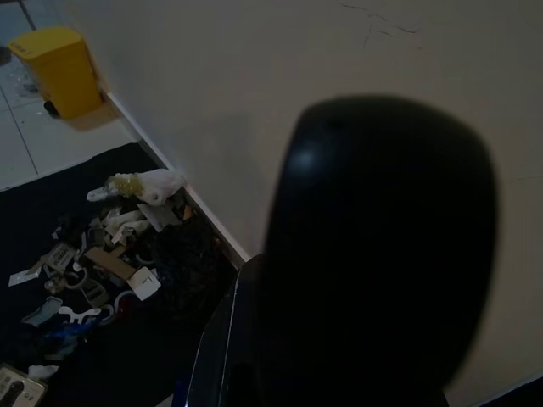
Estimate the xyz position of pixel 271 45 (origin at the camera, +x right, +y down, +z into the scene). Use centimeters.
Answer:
(0.3, -18.2, 40.9)

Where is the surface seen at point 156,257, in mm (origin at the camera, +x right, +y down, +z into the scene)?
(-291, 152, 887)

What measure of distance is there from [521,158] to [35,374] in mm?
904

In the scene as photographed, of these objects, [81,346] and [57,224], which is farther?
[57,224]

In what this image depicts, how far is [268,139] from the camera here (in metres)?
0.514

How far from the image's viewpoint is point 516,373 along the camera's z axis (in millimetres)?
341

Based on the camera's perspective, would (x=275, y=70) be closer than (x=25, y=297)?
Yes

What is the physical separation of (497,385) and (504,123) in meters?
0.295

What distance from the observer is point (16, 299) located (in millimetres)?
867

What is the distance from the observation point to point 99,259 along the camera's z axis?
0.893 meters

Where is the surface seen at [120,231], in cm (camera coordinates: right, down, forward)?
(-39.1, 8.9, 90.6)

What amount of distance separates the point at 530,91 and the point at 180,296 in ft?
2.544

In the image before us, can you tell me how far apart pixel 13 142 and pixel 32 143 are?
78 millimetres

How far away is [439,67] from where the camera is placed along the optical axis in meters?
0.263

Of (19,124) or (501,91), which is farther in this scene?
(19,124)

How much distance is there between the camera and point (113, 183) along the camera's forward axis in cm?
94.7

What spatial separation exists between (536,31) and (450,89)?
0.061m

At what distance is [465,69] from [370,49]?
3.38 inches

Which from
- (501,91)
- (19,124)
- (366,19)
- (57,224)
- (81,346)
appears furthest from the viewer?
(19,124)

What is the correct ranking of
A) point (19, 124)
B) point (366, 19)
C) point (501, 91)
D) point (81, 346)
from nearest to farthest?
point (501, 91)
point (366, 19)
point (81, 346)
point (19, 124)

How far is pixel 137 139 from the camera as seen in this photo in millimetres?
1264

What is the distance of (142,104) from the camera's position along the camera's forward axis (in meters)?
1.030

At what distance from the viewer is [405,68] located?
0.286m
